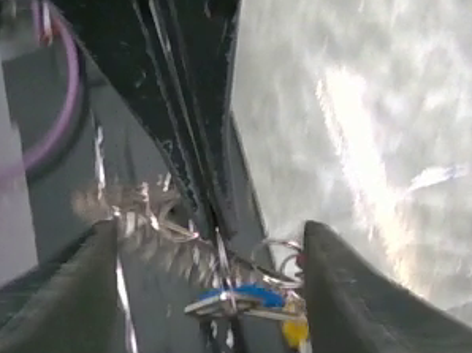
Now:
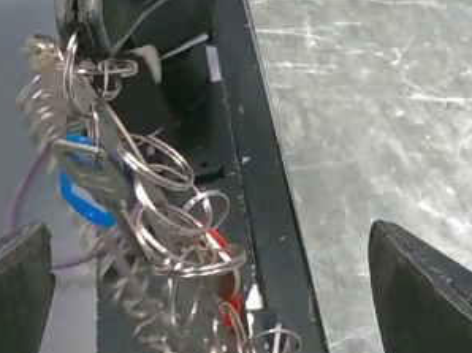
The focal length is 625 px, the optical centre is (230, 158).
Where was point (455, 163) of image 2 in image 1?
[389, 36]
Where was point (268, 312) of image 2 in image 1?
hidden
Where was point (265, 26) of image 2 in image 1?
out of view
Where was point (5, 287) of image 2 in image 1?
on the gripper
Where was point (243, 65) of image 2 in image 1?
out of view
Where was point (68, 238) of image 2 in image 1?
out of view
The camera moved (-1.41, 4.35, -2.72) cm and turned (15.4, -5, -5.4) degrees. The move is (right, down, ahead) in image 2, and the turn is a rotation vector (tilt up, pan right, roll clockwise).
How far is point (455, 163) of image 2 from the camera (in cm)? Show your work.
Match in image 1: (389, 36)
Lens distortion: small
Without the rotation = (389, 36) rotated by (-15.4, 5, 5.4) degrees = (449, 223)
Shift in y = 223 - 163 = 60 px
Pixels from centre = 223 - 158 = 65 px
Depth = (focal length · move down - pixels from centre · move ahead) / shift = (625 · 4.35 - 65 · (-2.72)) / 60 = (2718.75 - (-176.8)) / 60 = 2895.55 / 60 = 48.3 cm
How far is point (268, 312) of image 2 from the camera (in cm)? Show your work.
Match in image 1: hidden, so can't triangulate
Estimated depth ≈ 43.2 cm
